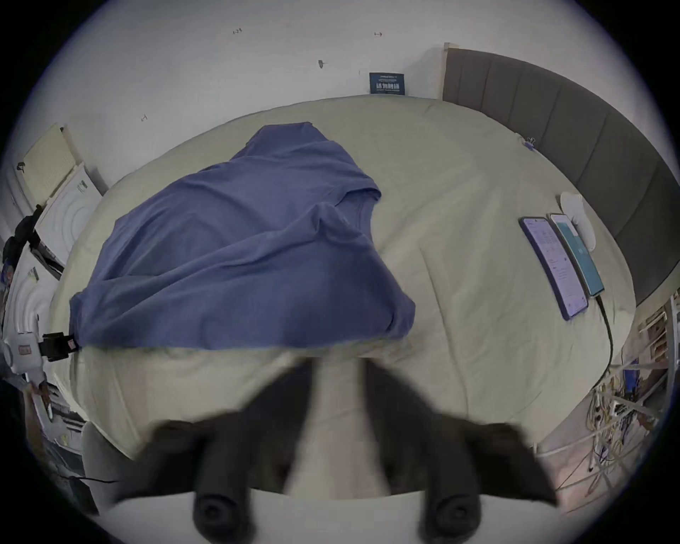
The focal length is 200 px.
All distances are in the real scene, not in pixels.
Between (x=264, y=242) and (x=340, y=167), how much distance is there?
0.18 m

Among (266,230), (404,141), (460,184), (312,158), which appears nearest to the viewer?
(266,230)

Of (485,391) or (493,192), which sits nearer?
(485,391)

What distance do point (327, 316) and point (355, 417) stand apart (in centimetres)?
8.4

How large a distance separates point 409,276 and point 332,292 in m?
0.08

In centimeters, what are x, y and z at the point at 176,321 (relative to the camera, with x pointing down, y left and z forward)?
(4.7, 15.8, 15.0)

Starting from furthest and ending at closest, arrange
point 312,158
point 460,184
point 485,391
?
point 312,158
point 460,184
point 485,391

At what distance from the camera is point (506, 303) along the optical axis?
0.534 ft

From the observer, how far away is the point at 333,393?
0.14m

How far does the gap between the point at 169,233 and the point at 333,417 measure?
0.33 m

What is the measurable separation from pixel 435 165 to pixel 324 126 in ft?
0.98

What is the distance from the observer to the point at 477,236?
0.672 feet

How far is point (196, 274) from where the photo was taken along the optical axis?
0.16 meters

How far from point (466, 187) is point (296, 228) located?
25.8 centimetres

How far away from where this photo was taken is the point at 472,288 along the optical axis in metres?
0.17

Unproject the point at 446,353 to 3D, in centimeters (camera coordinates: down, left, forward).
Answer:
(6.9, -9.1, 14.7)

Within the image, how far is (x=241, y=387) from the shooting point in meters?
0.14

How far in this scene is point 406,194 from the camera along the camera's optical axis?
0.25 metres

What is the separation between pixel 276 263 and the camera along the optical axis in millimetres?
169

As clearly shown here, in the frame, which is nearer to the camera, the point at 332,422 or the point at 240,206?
the point at 332,422

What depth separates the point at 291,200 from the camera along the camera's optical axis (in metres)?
0.24

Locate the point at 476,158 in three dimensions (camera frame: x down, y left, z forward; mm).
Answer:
(-221, -264, 292)

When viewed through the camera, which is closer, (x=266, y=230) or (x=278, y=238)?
(x=278, y=238)
